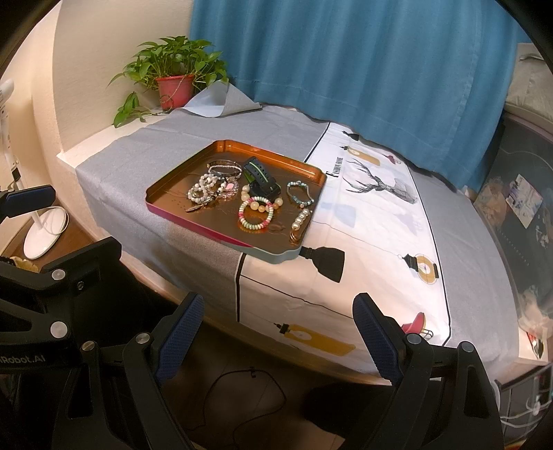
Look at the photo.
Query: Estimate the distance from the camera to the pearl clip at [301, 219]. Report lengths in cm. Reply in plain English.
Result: The camera is separated from the pearl clip at [301, 219] by 30.4 cm.
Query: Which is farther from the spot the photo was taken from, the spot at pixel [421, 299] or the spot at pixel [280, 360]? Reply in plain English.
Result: Checking the spot at pixel [421, 299] against the spot at pixel [280, 360], the farther from the camera turns out to be the spot at pixel [280, 360].
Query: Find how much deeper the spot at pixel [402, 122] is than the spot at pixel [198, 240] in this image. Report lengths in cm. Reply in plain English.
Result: Relative to the camera, the spot at pixel [402, 122] is deeper than the spot at pixel [198, 240] by 28.3 cm.
